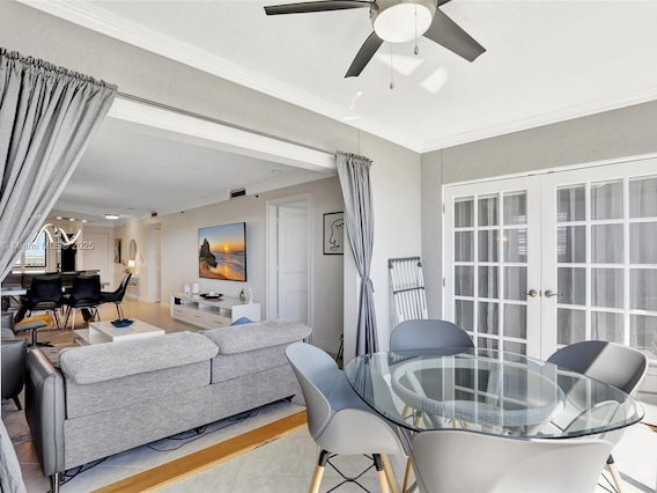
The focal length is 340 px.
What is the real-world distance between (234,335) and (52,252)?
29.2ft

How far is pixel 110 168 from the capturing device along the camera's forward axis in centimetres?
460

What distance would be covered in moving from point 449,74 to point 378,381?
222 cm

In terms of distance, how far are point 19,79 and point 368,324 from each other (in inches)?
116

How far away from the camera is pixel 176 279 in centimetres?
808

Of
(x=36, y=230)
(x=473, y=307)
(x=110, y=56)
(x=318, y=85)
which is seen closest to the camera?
(x=36, y=230)

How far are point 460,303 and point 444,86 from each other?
2.34 metres

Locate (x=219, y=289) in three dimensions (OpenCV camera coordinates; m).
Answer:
(-2.16, 0.85, 6.66)

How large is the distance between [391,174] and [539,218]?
1.50 meters

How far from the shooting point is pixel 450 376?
2.05 m

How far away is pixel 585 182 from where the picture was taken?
317 cm

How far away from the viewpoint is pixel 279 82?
8.74 ft

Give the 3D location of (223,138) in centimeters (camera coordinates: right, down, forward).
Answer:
(-76, -78, 244)

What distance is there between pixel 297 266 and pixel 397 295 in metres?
2.27

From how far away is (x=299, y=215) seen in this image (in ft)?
18.6

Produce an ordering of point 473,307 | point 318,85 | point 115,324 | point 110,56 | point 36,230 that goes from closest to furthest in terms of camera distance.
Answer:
point 36,230, point 110,56, point 318,85, point 473,307, point 115,324

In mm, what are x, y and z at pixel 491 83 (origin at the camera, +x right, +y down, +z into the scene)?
(1275, -1280, 2752)

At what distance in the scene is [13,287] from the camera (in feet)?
17.3

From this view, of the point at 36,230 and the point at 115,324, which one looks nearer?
the point at 36,230

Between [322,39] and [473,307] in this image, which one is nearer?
[322,39]

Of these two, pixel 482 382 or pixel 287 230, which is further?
pixel 287 230

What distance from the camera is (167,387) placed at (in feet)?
7.27

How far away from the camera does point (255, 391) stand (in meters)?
2.69
